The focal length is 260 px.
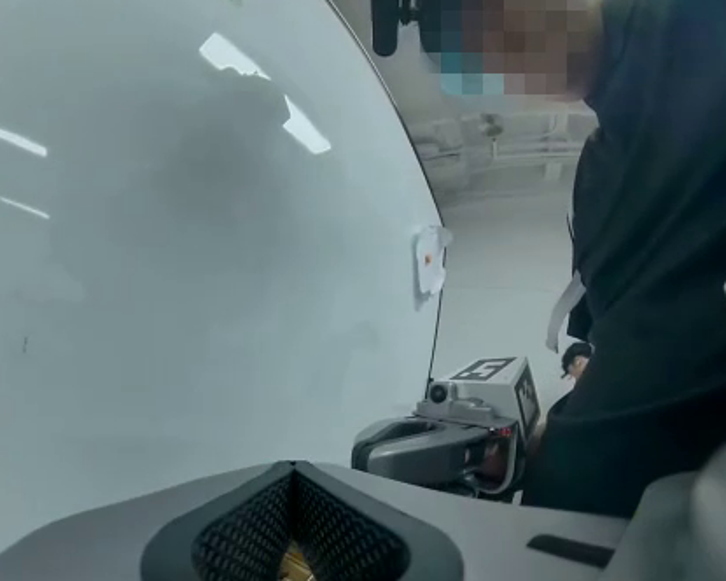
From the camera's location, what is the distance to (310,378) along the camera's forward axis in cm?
30.8

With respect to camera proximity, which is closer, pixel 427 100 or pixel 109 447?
pixel 109 447

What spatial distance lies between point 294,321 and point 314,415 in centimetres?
13.3

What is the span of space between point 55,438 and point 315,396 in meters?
0.277

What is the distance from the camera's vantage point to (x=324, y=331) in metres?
0.334

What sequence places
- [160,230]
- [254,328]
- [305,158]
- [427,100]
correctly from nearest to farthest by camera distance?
[160,230] < [254,328] < [305,158] < [427,100]

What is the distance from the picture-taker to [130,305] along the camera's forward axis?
130 millimetres

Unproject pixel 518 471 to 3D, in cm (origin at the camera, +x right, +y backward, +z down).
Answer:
(14.6, -19.5, 14.9)

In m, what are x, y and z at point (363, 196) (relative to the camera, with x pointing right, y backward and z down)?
(0.004, -0.435, -0.153)

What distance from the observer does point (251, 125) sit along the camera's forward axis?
0.227m

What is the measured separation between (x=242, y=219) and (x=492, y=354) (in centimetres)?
228.8

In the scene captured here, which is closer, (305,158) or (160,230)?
(160,230)

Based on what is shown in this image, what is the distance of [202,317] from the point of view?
0.181m

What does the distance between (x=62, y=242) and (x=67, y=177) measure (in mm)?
41

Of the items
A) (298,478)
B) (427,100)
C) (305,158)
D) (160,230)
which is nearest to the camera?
(298,478)

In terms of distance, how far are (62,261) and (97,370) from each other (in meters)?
0.072

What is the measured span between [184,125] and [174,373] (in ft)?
0.653

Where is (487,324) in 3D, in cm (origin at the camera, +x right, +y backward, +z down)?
(104.8, -222.0, 26.2)

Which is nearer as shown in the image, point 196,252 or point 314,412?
point 196,252

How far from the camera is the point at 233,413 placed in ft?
0.667

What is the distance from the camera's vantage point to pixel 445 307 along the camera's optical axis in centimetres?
240.6

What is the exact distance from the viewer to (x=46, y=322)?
0.263ft

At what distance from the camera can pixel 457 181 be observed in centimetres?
260.3
